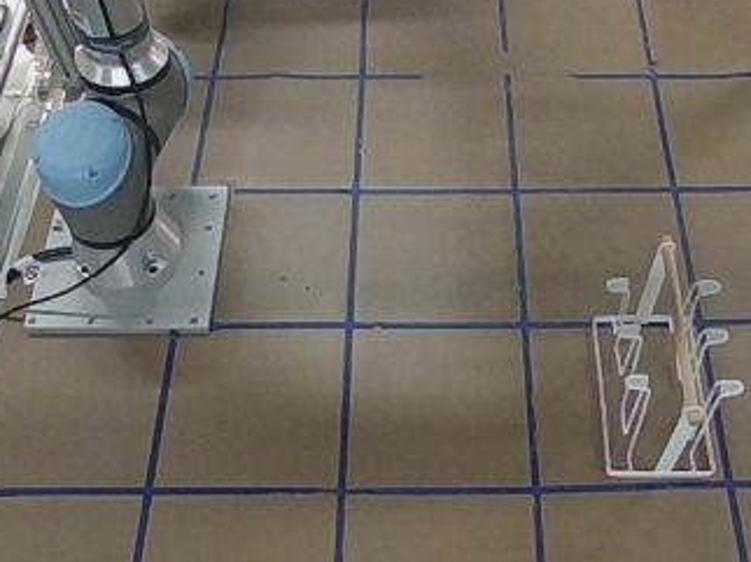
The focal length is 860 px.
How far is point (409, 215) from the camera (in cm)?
127.9
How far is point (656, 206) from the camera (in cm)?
128.2
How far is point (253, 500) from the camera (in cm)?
105.9
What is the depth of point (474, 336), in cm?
117.9
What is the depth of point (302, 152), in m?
1.344
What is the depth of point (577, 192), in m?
1.299
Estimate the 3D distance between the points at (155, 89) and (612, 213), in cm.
65.6
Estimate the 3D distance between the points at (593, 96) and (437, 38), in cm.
28.9
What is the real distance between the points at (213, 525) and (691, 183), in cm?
85.0
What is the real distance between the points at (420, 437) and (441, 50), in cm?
72.0
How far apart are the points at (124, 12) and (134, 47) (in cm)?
4.8
